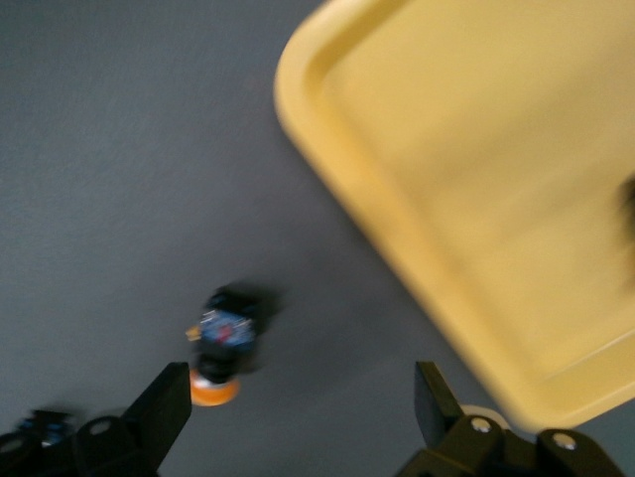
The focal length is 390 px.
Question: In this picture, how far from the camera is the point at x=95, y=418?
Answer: ~0.322 meters

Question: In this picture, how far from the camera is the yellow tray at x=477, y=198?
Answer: ~0.247 meters

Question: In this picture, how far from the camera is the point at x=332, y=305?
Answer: ~0.281 meters

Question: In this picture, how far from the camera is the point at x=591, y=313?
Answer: ~0.281 meters

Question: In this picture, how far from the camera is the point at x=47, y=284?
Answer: ~0.274 meters

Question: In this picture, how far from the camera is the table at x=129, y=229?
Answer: ~0.258 meters

